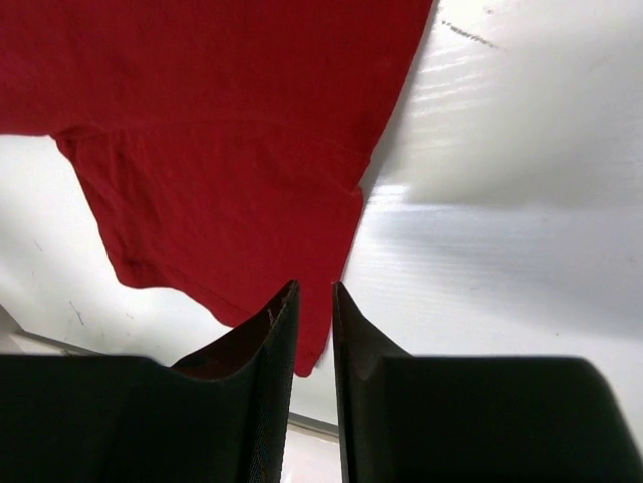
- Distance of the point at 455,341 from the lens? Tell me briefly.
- Roughly 19.5 cm.
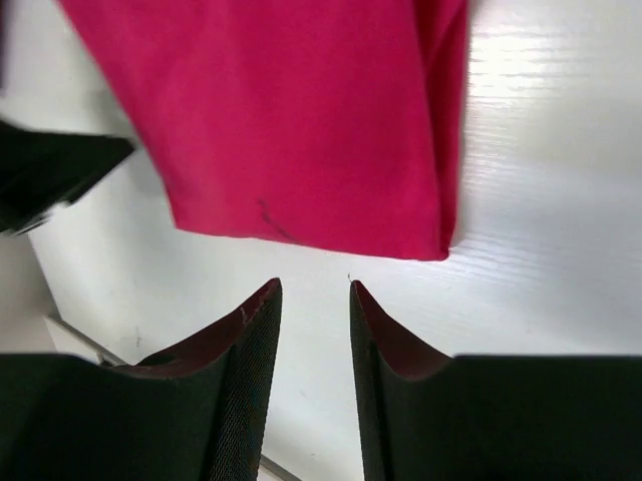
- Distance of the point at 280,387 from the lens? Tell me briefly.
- Roughly 35.5 cm.
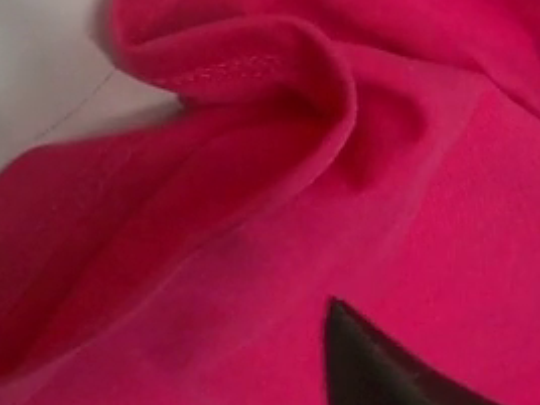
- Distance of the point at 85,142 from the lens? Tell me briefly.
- Roughly 17.2 cm.
